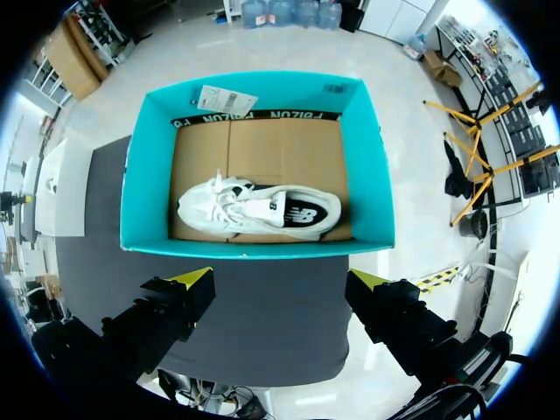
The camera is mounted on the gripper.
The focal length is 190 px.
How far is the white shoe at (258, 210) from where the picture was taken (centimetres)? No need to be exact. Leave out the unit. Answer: 27
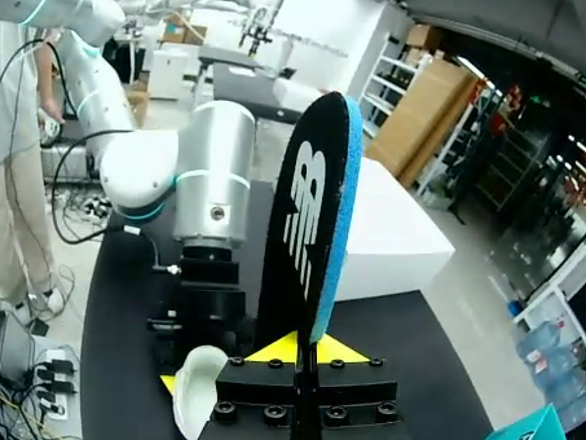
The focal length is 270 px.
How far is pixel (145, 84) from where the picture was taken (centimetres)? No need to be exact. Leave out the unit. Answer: 312
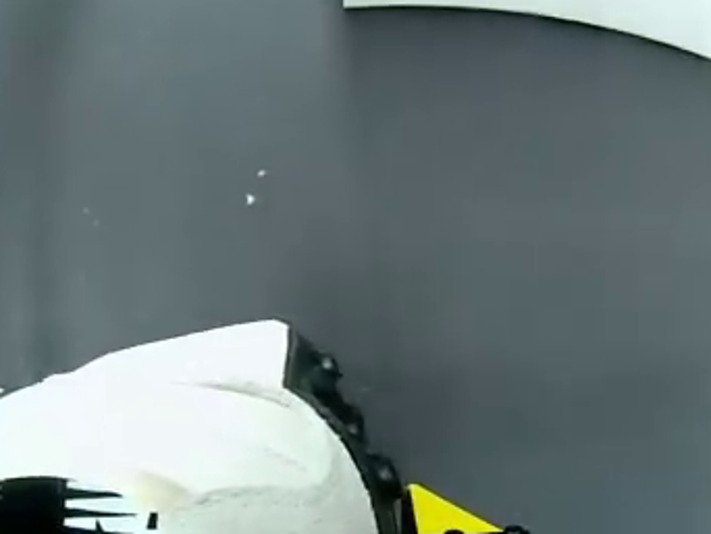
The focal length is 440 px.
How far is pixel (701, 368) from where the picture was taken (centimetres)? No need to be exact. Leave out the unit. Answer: 23
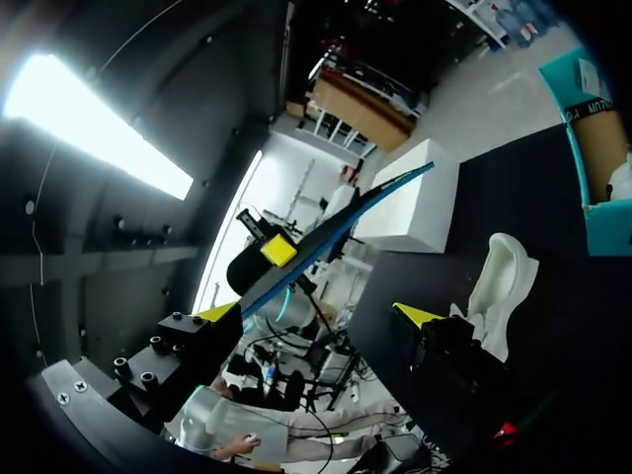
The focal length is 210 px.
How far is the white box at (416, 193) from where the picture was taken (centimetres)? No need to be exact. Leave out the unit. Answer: 49
